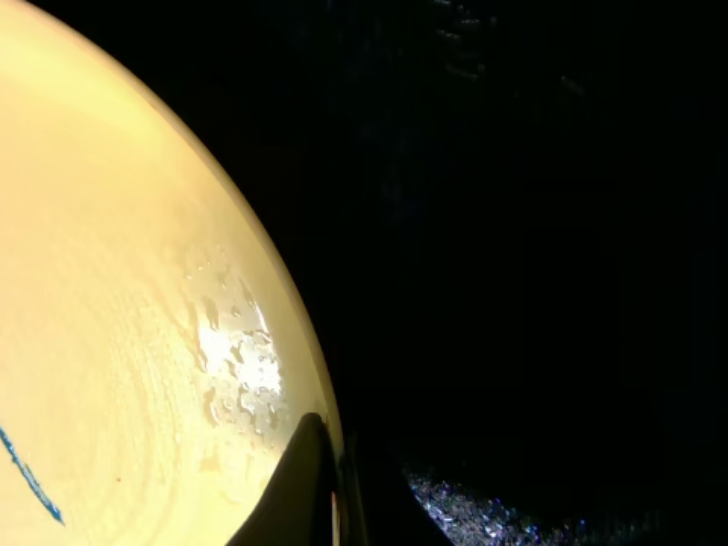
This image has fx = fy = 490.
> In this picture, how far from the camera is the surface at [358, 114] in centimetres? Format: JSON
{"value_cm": 9}
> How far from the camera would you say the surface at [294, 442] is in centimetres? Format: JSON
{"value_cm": 8}
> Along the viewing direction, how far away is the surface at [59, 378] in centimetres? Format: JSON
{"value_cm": 10}
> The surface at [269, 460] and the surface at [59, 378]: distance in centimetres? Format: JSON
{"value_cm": 5}
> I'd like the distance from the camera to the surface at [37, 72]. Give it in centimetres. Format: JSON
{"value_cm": 10}
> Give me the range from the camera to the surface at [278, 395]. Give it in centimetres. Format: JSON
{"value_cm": 10}
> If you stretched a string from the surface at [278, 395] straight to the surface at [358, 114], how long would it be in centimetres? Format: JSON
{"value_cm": 6}
